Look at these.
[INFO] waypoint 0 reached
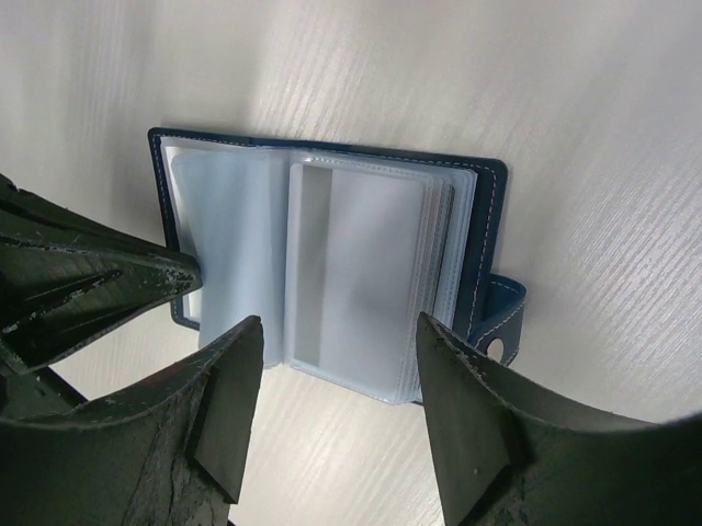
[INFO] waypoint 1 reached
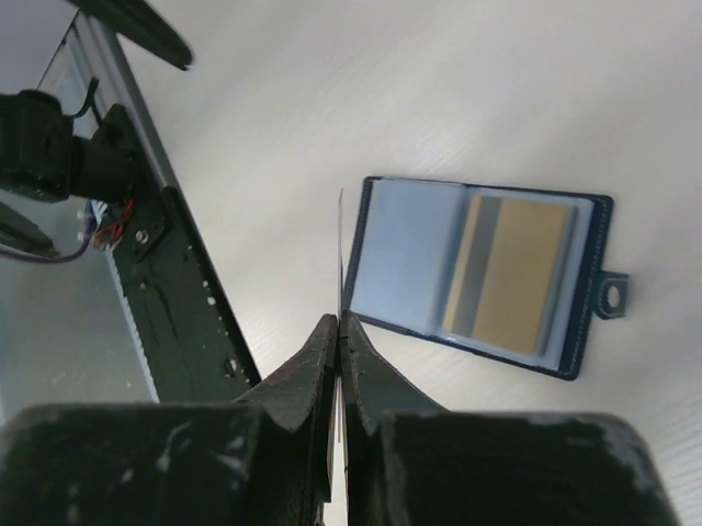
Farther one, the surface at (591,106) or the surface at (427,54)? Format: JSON {"estimate": "surface at (427,54)"}
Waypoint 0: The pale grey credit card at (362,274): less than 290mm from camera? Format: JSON {"estimate": true}
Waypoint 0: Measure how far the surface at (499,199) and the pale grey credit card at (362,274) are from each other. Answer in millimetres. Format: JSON {"estimate_mm": 58}
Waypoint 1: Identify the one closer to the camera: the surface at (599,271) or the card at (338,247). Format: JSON {"estimate": "surface at (599,271)"}
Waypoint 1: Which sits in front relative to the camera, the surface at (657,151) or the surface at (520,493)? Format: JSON {"estimate": "surface at (520,493)"}
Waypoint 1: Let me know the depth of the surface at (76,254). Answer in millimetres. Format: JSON {"estimate_mm": 530}
